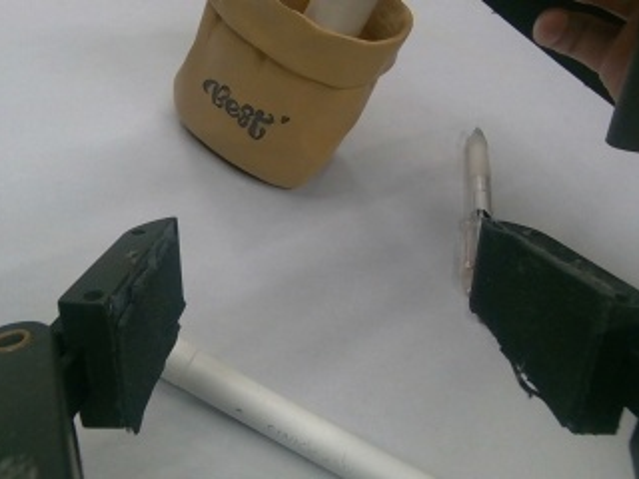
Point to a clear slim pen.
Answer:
[472, 190]

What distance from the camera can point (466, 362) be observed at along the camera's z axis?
183 mm

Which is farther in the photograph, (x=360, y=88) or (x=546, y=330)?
(x=360, y=88)

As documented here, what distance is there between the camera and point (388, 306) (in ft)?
0.608

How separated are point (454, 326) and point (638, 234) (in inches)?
7.57

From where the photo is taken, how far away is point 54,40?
0.205 meters

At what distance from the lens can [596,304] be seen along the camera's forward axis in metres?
0.071

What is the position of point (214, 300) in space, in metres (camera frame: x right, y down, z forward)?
(-0.039, 0.022, 0.156)

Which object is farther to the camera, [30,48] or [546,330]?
[30,48]

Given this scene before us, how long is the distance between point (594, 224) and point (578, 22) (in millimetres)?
137

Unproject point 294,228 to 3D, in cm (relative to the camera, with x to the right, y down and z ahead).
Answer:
(-1.1, -0.5, 19.1)

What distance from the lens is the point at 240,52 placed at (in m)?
0.157

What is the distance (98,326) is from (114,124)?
0.500 feet

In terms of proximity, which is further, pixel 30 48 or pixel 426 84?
pixel 426 84

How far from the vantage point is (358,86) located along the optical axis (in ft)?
0.546

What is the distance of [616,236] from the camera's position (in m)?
0.291

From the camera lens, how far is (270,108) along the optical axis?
166mm

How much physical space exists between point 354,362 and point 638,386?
103mm
